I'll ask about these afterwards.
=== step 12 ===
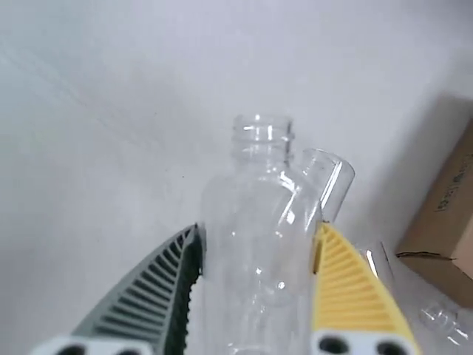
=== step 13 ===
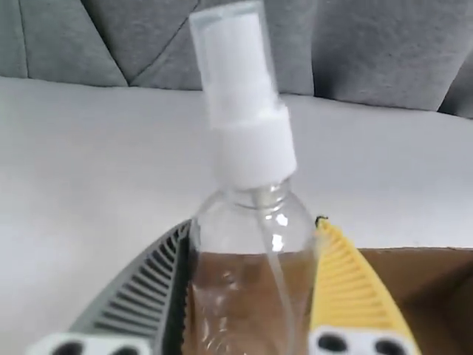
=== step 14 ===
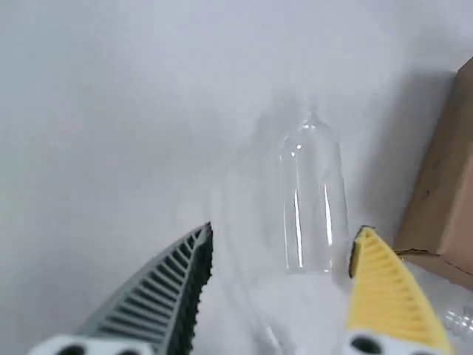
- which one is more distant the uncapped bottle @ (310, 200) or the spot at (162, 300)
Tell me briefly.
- The uncapped bottle @ (310, 200) is farther.
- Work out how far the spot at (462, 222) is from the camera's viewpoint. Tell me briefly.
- 17.1 centimeters, roughly.
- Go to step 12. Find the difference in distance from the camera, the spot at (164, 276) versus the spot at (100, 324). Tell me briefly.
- Just about 2.0 centimeters.
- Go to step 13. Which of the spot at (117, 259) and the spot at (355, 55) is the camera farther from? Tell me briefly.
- The spot at (355, 55) is deeper.
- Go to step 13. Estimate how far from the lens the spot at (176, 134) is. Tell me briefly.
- Roughly 30.5 centimeters from the viewpoint.
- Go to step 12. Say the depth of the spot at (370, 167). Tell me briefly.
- Estimated at 24.4 centimeters.
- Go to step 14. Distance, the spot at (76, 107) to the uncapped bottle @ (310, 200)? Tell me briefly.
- About 18.0 centimeters apart.
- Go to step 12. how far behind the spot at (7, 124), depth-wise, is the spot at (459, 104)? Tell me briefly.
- Just about 5.2 centimeters.
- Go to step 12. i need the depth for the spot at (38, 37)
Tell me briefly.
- I'd say 23.0 centimeters.
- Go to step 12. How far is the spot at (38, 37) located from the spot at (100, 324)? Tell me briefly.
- 22.5 centimeters or so.
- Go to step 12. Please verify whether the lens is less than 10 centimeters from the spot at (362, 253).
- no
